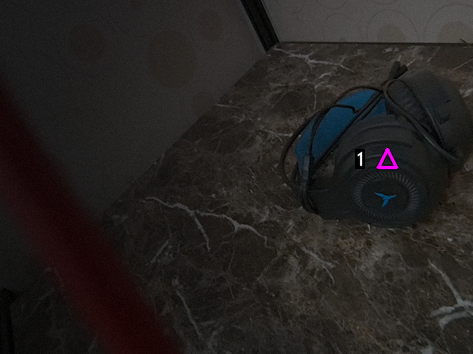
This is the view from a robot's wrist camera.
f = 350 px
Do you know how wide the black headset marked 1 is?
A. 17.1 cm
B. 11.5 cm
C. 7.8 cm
A

